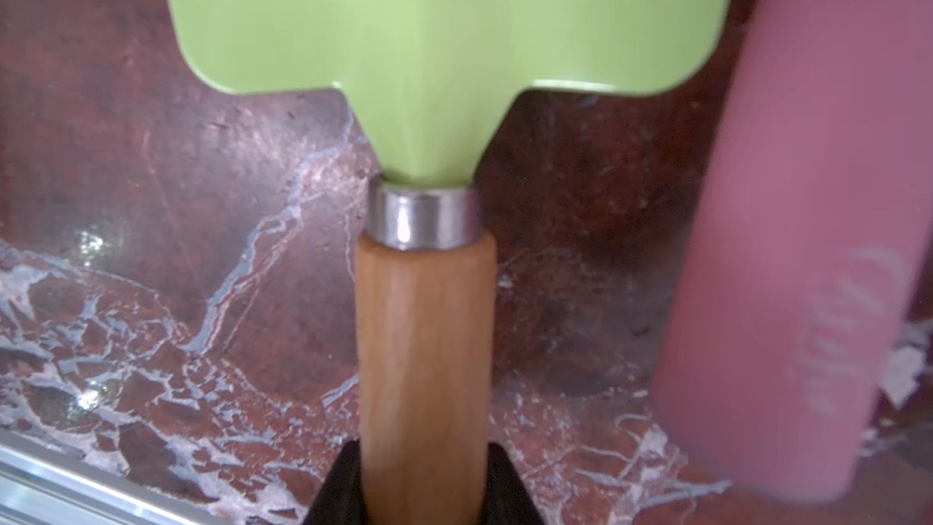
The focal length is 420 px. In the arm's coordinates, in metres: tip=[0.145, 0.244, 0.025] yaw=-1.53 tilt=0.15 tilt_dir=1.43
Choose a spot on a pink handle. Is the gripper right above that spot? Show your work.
Pink handle: at (864, 54)
Spot straight below the gripper: (422, 458)
Gap right in the image: about 0.052 m
Gap up in the image: about 0.082 m
Image right, in the arm's axes = (cos(yaw), sin(yaw)) = (cos(-1.53), sin(-1.53)) = (0.041, -0.999)
Image up, in the arm's axes = (-sin(yaw), cos(yaw)) = (0.999, 0.041)
Move = gap right * image right + gap up * image up = 0.052 * (0.041, -0.999) + 0.082 * (0.999, 0.041) = (0.084, -0.049) m
Target = tip + move = (0.145, 0.244) + (0.084, -0.049) = (0.229, 0.195) m
Length of the move = sqrt(0.084^2 + (-0.049)^2) = 0.097 m
Lined up (within 0.02 m)? 0.097 >= 0.02, so no
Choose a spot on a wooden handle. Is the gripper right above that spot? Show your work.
Wooden handle: at (423, 293)
Spot straight below the gripper: (422, 458)
Gap right in the image: about 0.002 m
Gap up in the image: about 0.050 m
Image right, in the arm's axes = (cos(yaw), sin(yaw)) = (cos(-1.53), sin(-1.53)) = (0.041, -0.999)
Image up, in the arm's axes = (-sin(yaw), cos(yaw)) = (0.999, 0.041)
Move = gap right * image right + gap up * image up = 0.002 * (0.041, -0.999) + 0.050 * (0.999, 0.041) = (0.050, 0.000) m
Target = tip + move = (0.145, 0.244) + (0.050, 0.000) = (0.195, 0.244) m
Length of the move = sqrt(0.050^2 + 0.000^2) = 0.050 m
Lined up (within 0.02 m)? 0.050 >= 0.02, so no
